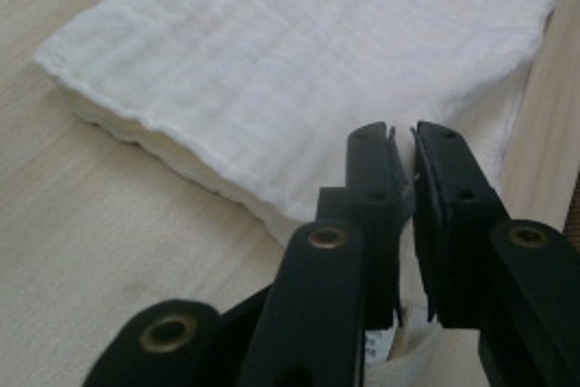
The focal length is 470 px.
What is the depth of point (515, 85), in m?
0.194
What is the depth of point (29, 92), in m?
0.140
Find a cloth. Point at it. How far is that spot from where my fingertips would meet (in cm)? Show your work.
Where the fingertips would meet: pixel (396, 164), depth ≈ 11.4 cm
Cloth: pixel (350, 14), depth ≈ 17.8 cm
Forward = object depth - fingertip depth = 17.8 - 11.4 = 6.4 cm
Right of the fingertips ≈ -1.2 cm
Down from the fingertips ≈ -5.2 cm
Straight-line distance = √(forward² + right² + down²) = √(6.4² + (-1.2)² + (-5.2)²) = 8.3 cm
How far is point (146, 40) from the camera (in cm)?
14.3
